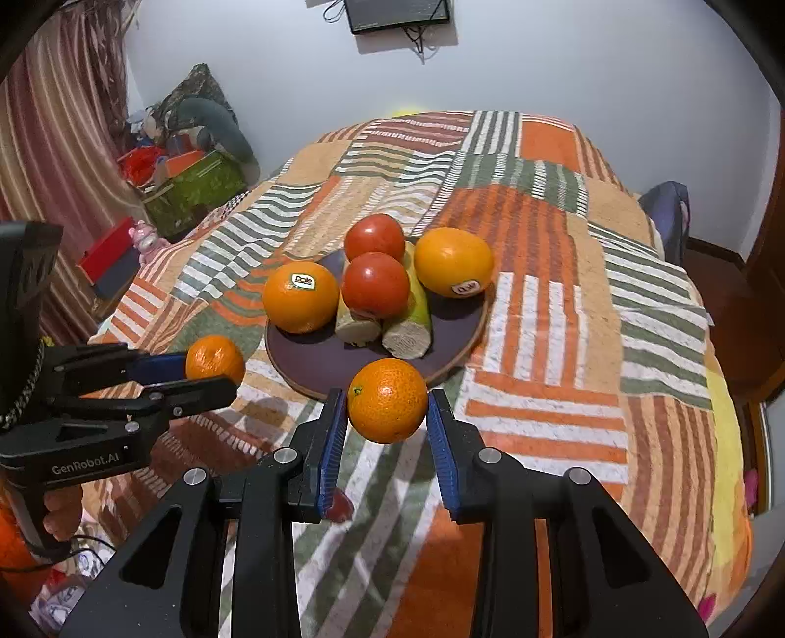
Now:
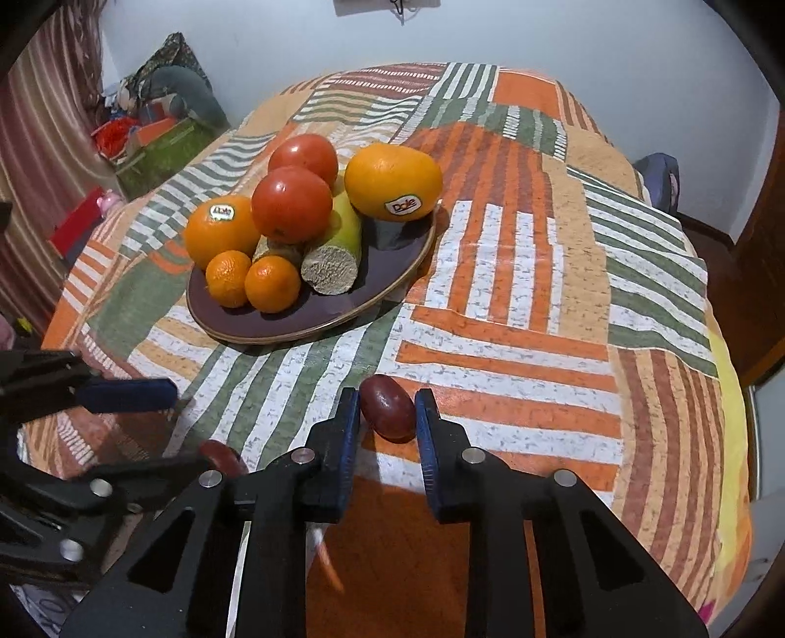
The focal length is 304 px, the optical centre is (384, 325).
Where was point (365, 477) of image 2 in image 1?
hidden
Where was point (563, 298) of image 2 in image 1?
[586, 359]
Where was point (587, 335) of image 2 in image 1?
[603, 387]
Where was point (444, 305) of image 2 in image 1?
[498, 369]
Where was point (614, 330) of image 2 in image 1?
[624, 382]
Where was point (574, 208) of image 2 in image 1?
[596, 273]
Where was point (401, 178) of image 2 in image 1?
[464, 266]
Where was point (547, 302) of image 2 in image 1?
[574, 363]
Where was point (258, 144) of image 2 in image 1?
[303, 193]
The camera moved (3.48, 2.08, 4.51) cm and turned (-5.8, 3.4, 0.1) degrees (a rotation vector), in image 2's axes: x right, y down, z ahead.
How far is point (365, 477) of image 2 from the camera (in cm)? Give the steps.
In image 1: hidden, so can't triangulate
Depth by eye ≈ 11.1 cm
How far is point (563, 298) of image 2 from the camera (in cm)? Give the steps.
In image 1: (586, 359)
Lens distortion: too large to triangulate
Depth by eye ≈ 15.2 cm
